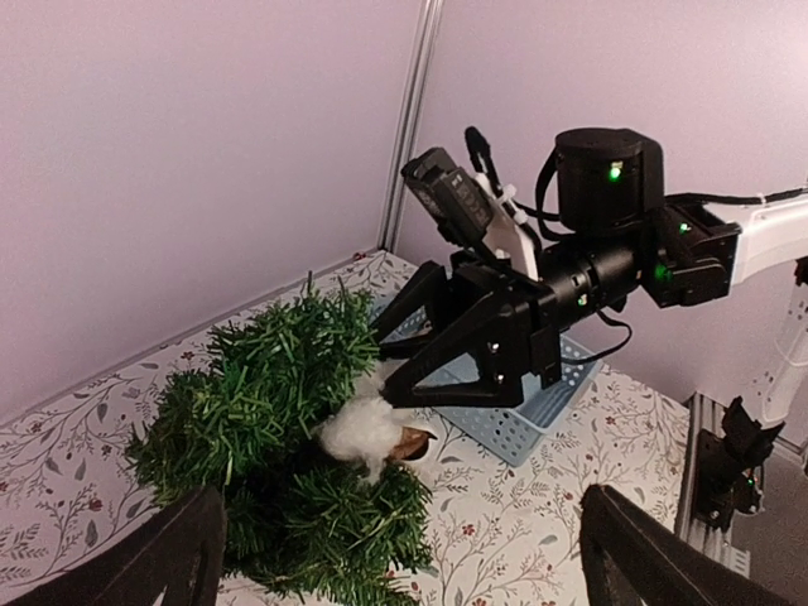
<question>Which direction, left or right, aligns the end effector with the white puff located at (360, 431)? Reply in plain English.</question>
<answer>Compared with the jaws, the white puff located at (360, 431) is off to the left.</answer>
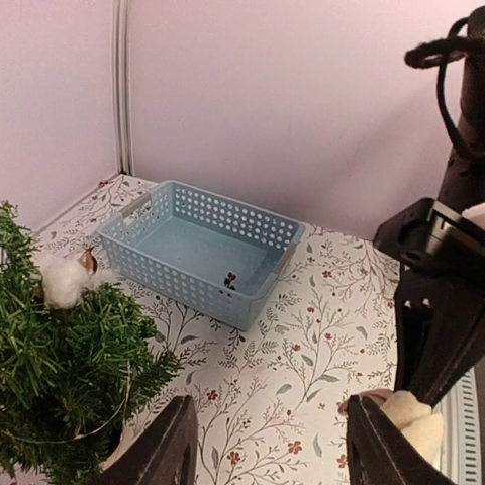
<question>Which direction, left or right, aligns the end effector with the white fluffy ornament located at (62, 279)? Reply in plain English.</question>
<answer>Compared with the jaws, the white fluffy ornament located at (62, 279) is off to the left.</answer>
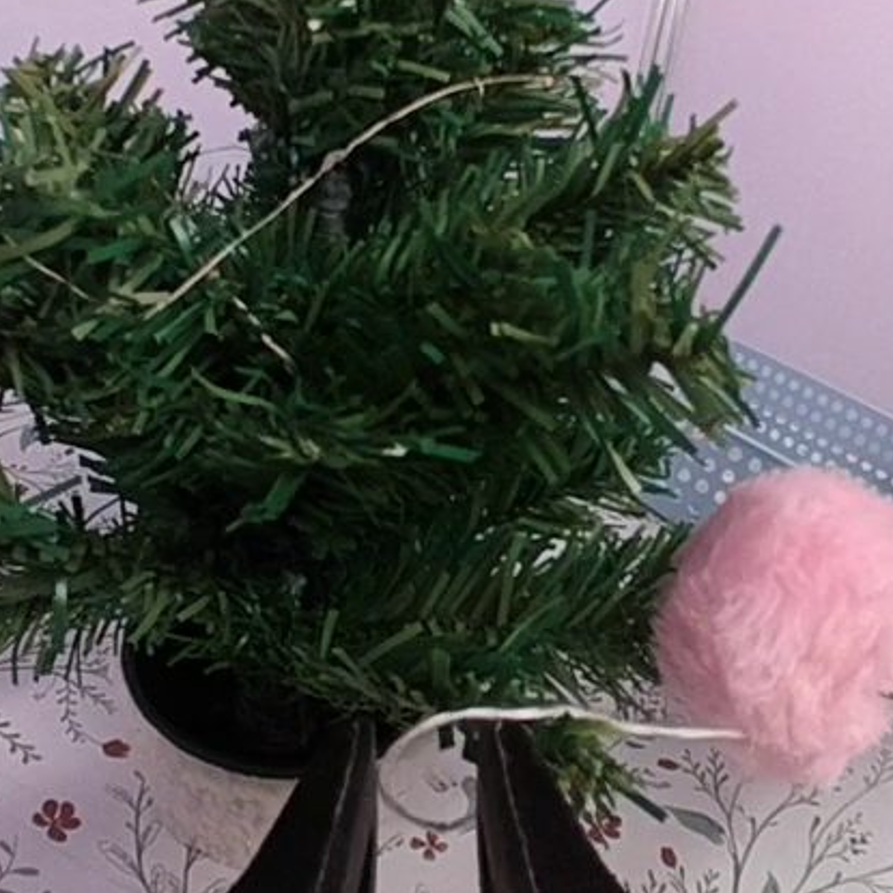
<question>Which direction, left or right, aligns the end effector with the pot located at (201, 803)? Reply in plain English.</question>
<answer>Compared with the jaws, the pot located at (201, 803) is off to the left.</answer>
